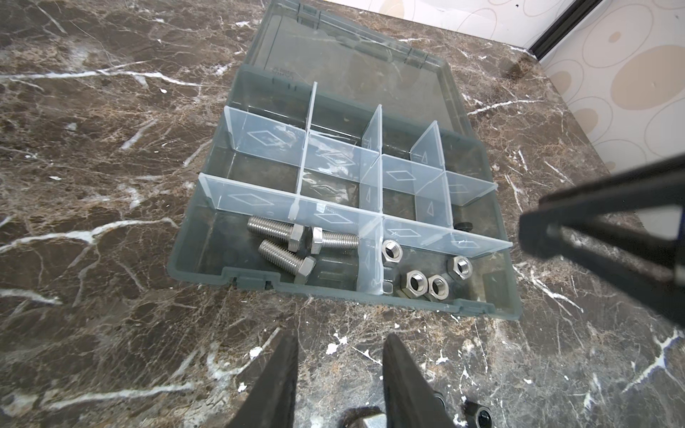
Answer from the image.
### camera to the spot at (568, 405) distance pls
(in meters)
Approx. 0.258 m.

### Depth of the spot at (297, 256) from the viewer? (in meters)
Approx. 0.225 m.

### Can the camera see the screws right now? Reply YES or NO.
YES.

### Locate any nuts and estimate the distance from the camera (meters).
(421, 287), 0.245 m

